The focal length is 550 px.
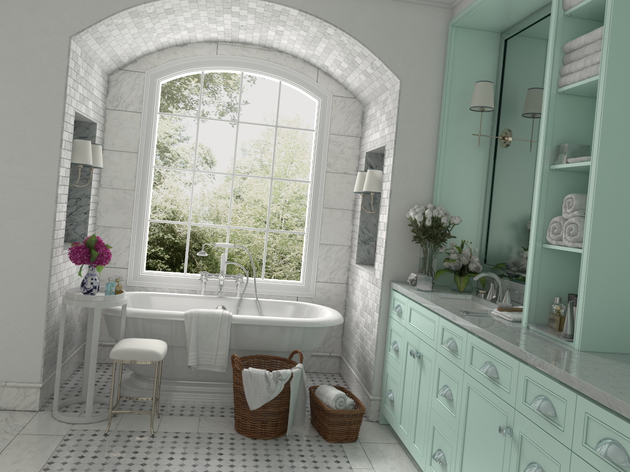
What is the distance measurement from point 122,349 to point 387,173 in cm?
241

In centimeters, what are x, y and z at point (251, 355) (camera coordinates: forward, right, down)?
(425, -50, 111)

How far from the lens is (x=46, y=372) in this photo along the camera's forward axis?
4084 mm

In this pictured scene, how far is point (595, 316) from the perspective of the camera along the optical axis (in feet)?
8.04

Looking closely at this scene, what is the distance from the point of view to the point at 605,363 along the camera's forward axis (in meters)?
2.26

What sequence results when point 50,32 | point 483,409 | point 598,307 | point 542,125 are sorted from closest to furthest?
point 598,307 < point 483,409 < point 542,125 < point 50,32

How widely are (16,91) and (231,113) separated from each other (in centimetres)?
655

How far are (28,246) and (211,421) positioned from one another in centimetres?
186

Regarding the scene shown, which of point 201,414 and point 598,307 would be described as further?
point 201,414

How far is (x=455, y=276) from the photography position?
401 cm

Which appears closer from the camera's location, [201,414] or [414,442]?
[414,442]

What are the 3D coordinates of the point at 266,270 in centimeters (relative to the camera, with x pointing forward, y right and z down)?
(1053, -93, 110)

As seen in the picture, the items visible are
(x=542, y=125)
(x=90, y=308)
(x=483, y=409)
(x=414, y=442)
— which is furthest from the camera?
(x=90, y=308)

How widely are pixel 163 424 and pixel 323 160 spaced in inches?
112

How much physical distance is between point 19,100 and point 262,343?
2578 millimetres

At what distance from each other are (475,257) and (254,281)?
211 centimetres

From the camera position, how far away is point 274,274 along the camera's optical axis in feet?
34.6

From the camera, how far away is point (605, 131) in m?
2.43

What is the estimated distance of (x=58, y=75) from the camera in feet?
13.0

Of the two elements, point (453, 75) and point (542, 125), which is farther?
point (453, 75)

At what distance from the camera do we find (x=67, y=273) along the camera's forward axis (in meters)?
4.39

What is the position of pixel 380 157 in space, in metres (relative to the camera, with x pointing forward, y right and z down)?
(5.29, 0.64, -0.54)

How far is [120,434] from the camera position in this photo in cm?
374
